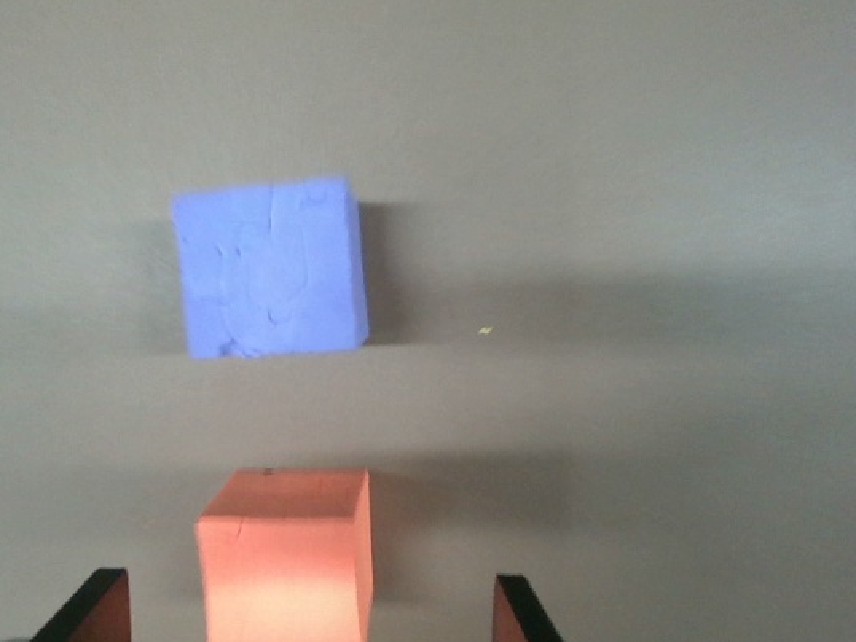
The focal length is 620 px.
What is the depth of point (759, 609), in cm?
27.7
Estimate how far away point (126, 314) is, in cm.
28.5
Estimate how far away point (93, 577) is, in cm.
14.2
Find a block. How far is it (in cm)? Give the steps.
Location: (270, 252)
Endpoints: (262, 186), (278, 352)
Size in pixels = sqrt((278 - 262)**2 + (352 - 186)**2) = 167 px
Physical size ~ 5.8 cm
Distance from the camera = focal length * physical size / size in pixels = 620 * 5.8 / 167 = 21.5 cm
